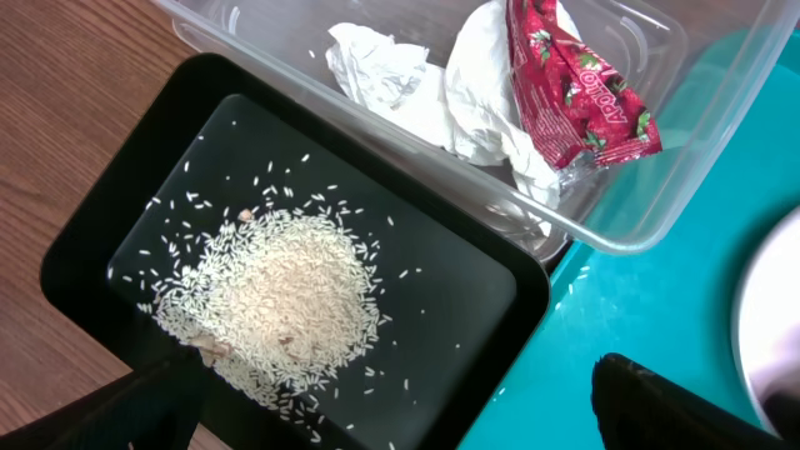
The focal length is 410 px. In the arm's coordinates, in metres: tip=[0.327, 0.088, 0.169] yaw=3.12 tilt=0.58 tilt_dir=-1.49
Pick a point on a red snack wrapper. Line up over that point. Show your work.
Red snack wrapper: pixel (584, 113)
Where the gripper would land: (417, 310)
Gap right in the image ≈ 0.088 m
Gap up in the image ≈ 0.106 m
Image right, in the arm's axes = (cos(yaw), sin(yaw)) = (cos(3.12), sin(3.12)) = (-1.000, 0.022)
Image up, in the arm's axes = (-sin(yaw), cos(yaw)) = (-0.022, -1.000)
Move = gap right × image right + gap up × image up = 0.088 × (-1.000, 0.022) + 0.106 × (-0.022, -1.000) = (-0.090, -0.104) m
Target = tip + move = (0.327, 0.088) + (-0.090, -0.104) = (0.237, -0.016) m
Distance to move = √((-0.090)² + (-0.104)²) = 0.138 m
Lined up before moving (within 0.02 m)? 0.138 ≥ 0.02, so no
